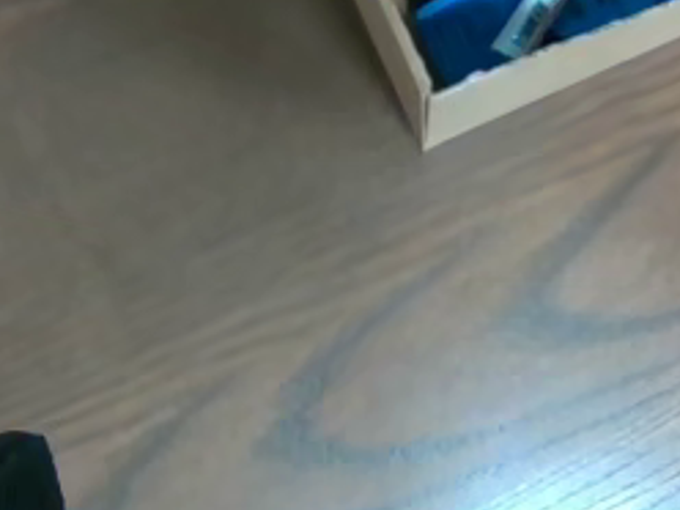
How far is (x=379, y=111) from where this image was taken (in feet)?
1.270

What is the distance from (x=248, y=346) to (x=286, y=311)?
0.021m

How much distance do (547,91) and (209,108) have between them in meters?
0.146

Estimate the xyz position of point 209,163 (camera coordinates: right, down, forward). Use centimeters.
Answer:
(-5.5, -4.0, 39.2)

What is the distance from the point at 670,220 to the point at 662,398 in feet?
0.248

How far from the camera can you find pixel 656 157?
0.374m

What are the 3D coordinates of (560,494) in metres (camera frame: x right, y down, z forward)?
(0.091, 0.098, 0.368)

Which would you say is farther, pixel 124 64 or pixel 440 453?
pixel 124 64

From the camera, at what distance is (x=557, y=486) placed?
14.49 inches

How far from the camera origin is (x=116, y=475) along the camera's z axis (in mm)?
385

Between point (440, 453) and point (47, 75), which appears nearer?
point (440, 453)

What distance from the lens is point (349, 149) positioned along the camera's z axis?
1.269ft

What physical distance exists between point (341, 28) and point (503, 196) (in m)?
0.103

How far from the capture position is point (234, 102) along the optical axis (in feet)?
1.289

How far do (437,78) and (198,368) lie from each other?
0.157 metres

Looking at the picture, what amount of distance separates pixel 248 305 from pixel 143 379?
0.051 metres

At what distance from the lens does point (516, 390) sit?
1.222 feet

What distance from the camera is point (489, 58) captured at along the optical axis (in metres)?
0.367

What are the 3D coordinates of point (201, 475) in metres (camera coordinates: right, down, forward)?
(-0.054, 0.089, 0.382)

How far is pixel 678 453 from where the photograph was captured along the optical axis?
36.4cm
